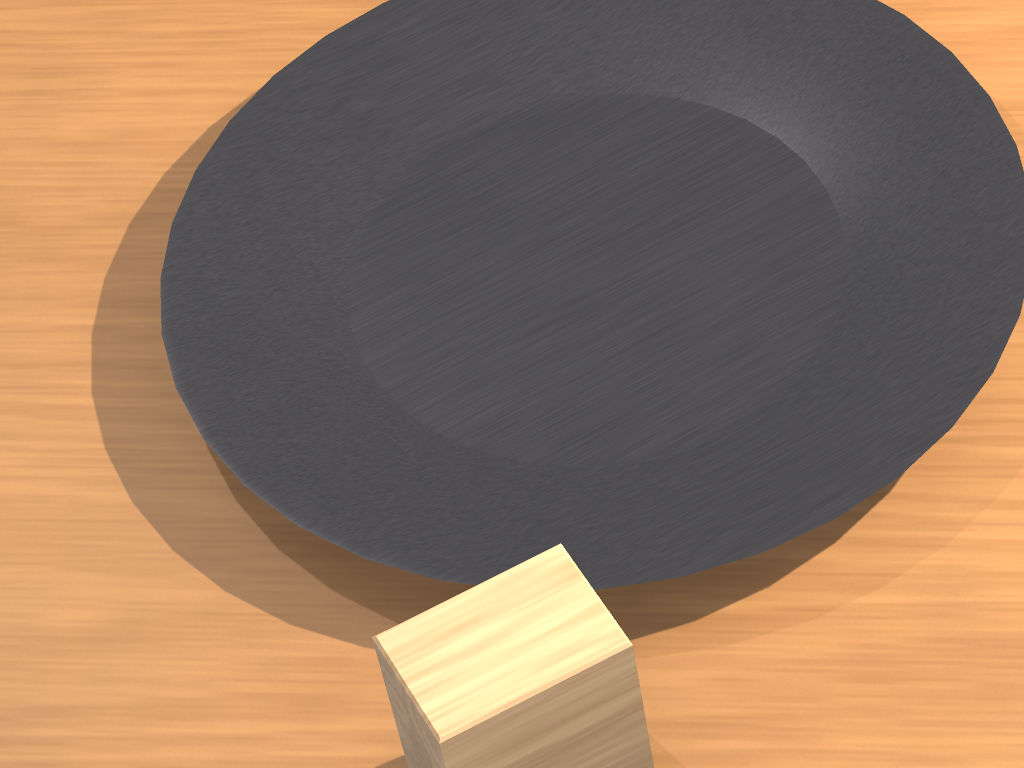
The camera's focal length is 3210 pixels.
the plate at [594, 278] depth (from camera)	97.2 cm
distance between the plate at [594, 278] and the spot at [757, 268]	4.9 cm
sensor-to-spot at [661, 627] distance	88.9 cm
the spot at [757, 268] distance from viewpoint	96.6 cm
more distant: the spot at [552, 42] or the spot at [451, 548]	the spot at [552, 42]
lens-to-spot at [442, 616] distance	82.4 cm
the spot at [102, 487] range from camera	94.9 cm
